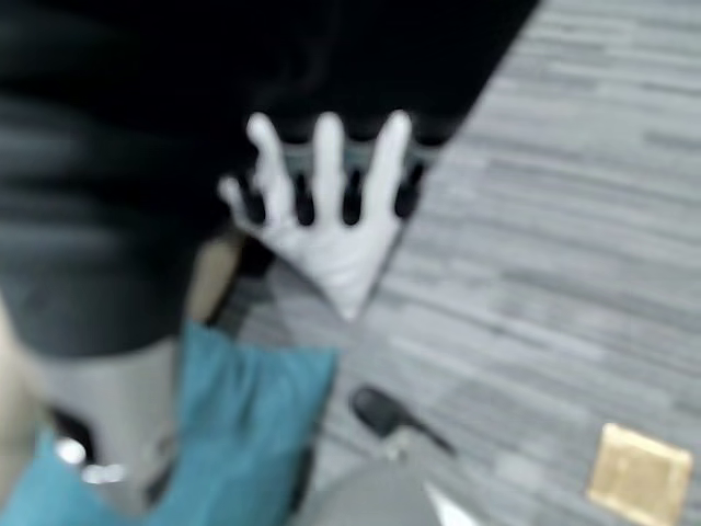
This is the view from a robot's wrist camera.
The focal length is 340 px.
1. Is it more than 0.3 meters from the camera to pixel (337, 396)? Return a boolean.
true
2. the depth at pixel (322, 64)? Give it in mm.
65 millimeters
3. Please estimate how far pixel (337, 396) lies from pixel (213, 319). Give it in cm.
31.5 centimeters
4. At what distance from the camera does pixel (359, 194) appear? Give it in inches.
5.8 inches
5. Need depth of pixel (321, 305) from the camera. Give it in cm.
68.6 centimeters
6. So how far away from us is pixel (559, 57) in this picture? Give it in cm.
74.2 centimeters
